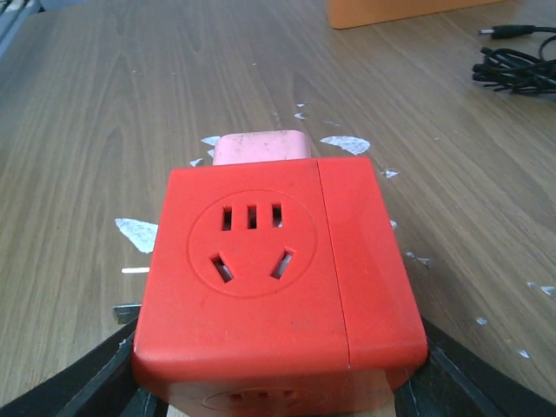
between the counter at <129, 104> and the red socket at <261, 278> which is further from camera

The counter.

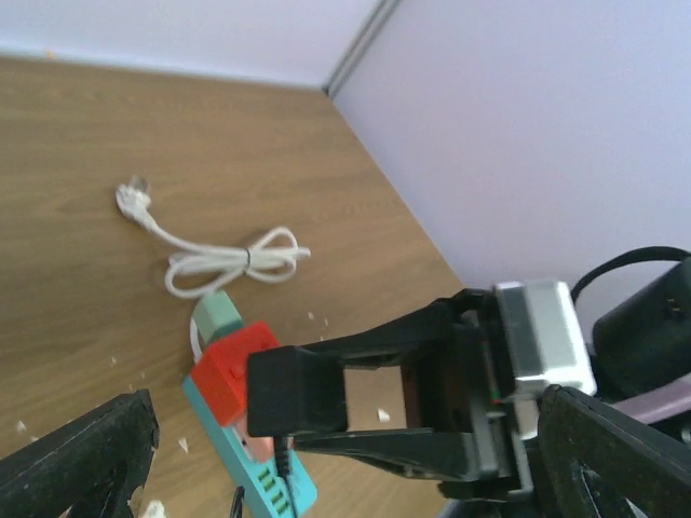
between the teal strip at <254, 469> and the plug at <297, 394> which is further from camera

The teal strip.

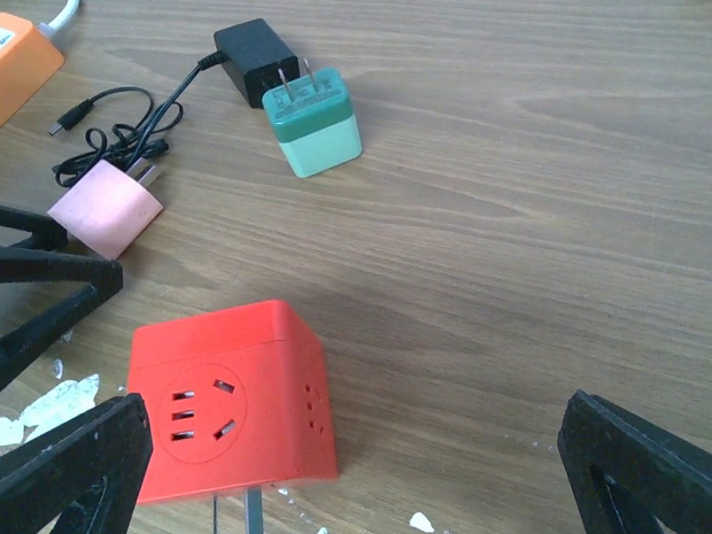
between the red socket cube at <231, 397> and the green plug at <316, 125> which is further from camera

The green plug.

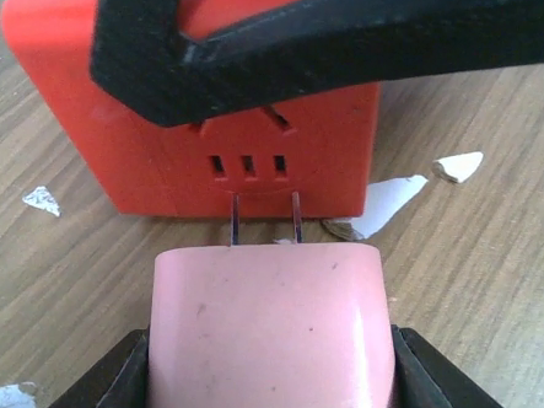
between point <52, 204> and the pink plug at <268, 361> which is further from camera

Point <52, 204>.

